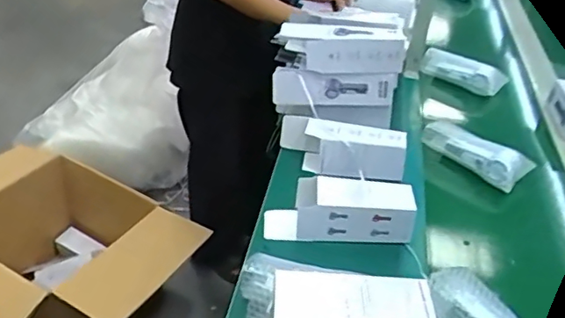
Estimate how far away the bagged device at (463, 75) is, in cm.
146.2
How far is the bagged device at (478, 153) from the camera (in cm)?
115.6
